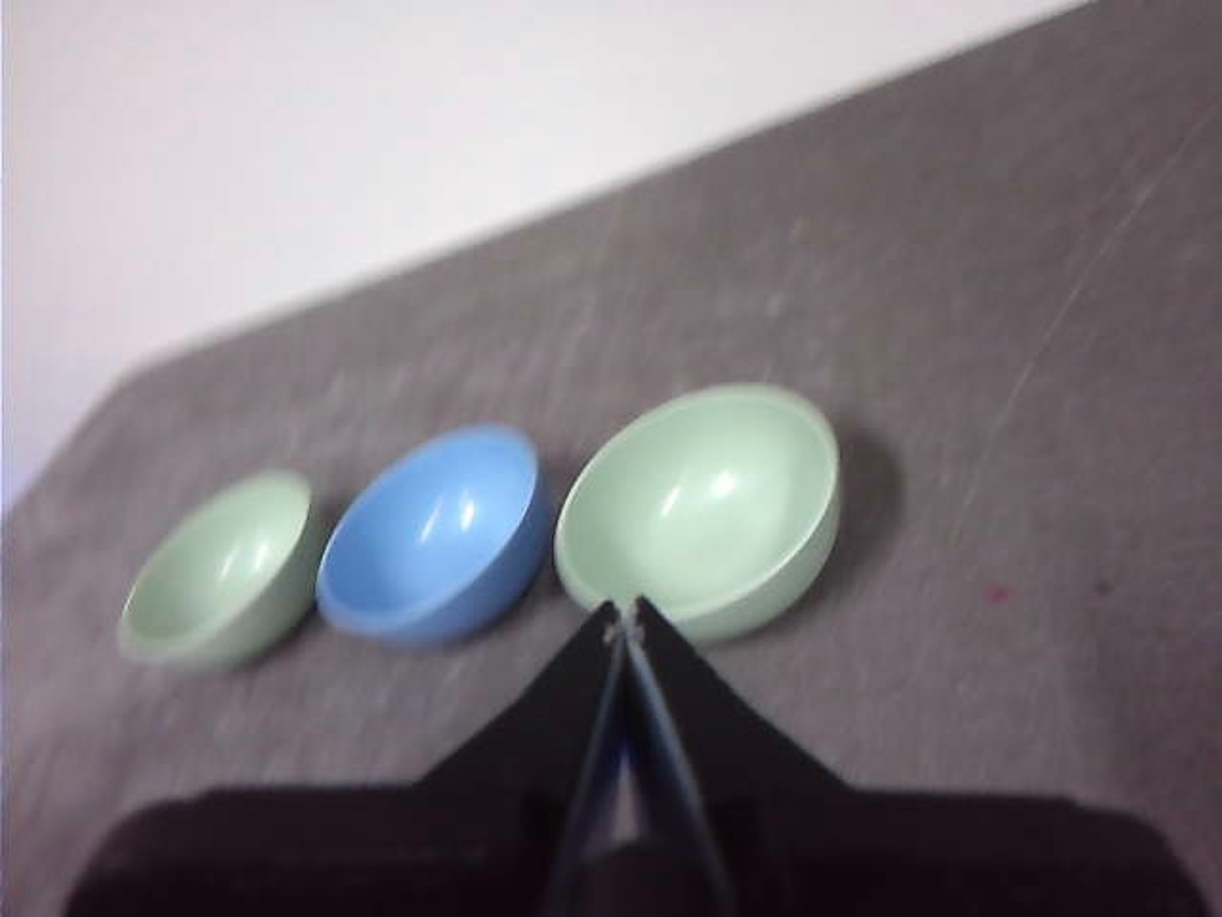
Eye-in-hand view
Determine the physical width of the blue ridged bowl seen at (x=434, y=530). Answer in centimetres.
It's about 13.0 cm across.
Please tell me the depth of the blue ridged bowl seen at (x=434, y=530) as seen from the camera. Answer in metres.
Roughly 0.522 m.
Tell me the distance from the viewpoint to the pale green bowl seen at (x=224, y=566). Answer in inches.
About 22.7 in from the camera.
